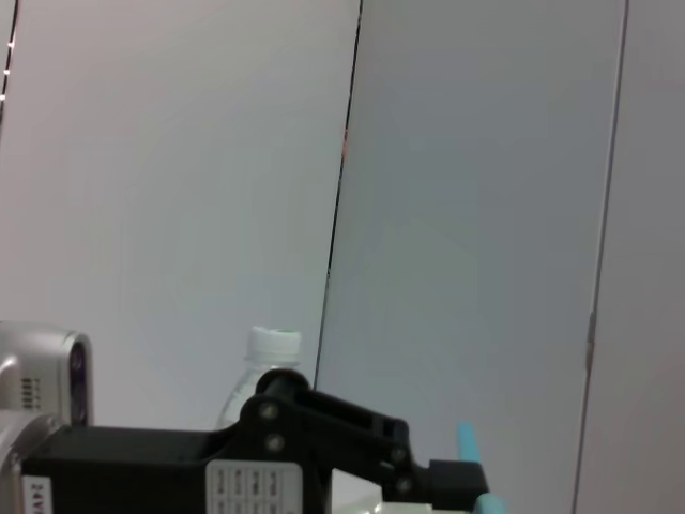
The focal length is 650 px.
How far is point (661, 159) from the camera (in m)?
0.511
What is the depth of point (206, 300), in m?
0.772
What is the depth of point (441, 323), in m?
0.684
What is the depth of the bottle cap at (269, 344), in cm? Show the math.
Actual span ~ 2.9 cm
Edge pixels: (249, 342), (299, 348)
Span in the image = sqrt((299 - 249)**2 + (348 - 342)**2) = 50 px
Depth = focal length * actual span / span in the image = 650 * 2.9 / 50 = 37.7 cm
